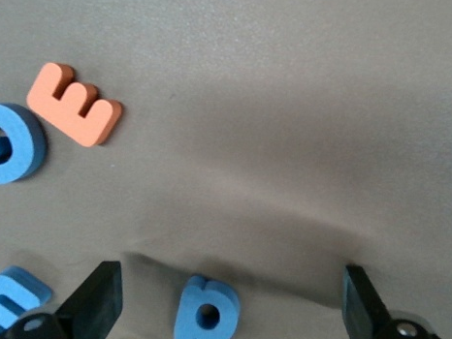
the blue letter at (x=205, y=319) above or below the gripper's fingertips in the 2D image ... below
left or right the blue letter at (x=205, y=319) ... left
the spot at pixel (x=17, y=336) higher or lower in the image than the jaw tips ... lower
